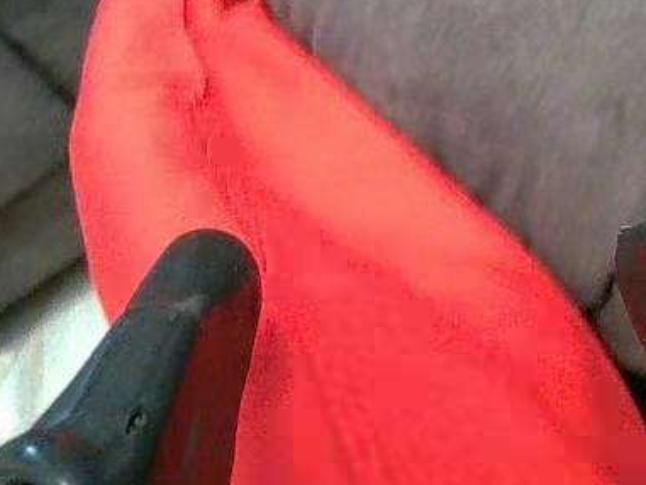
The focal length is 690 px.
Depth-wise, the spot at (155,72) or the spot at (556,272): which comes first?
spot at (556,272)
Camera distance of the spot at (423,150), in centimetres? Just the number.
18.5
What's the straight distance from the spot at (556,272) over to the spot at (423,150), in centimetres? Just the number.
4.8
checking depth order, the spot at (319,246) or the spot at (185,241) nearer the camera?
spot at (185,241)
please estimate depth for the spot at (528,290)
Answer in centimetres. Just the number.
14.9
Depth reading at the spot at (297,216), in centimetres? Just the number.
15.9
